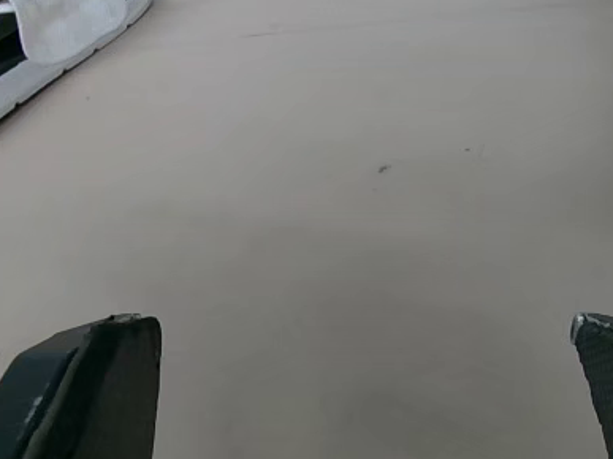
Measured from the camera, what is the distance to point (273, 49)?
37.8 cm

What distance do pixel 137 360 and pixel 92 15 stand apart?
1.477 ft

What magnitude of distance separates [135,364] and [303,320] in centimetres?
10.6

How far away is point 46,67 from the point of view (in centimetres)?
45.0

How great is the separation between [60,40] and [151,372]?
0.426 m

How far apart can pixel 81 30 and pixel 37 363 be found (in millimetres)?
451

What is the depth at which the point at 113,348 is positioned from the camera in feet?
0.247

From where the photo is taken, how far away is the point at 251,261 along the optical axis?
0.728 feet

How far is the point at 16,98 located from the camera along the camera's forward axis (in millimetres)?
435

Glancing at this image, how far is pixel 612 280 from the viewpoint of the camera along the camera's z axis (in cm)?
16.4

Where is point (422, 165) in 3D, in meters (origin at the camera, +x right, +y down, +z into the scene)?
(0.044, -0.024, 0.236)

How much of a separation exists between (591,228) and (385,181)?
79mm

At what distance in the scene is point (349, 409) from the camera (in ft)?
0.501

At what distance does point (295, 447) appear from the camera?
0.477 feet

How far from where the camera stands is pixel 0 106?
1.403ft

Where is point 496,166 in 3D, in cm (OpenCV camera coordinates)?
(6.7, -2.2, 21.9)

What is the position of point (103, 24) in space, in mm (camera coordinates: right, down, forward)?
(-154, -155, 481)
